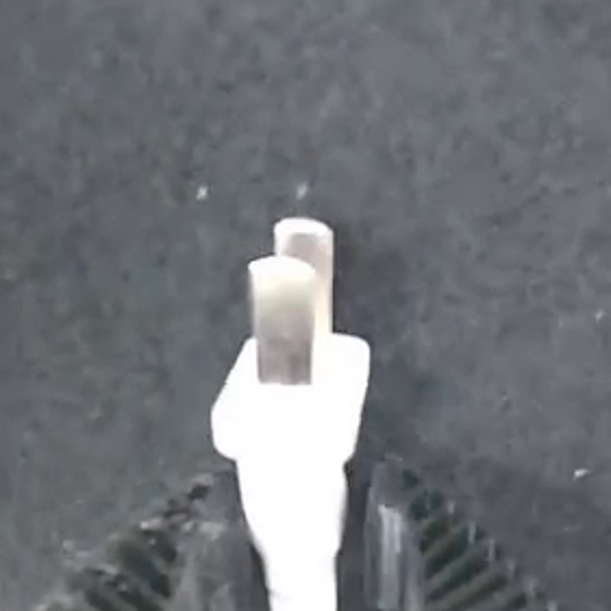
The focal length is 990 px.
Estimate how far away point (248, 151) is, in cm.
10.9
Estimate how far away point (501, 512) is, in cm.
12.5
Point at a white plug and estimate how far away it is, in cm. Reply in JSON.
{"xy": [285, 416], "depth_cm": 10.7}
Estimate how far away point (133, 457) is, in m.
0.121
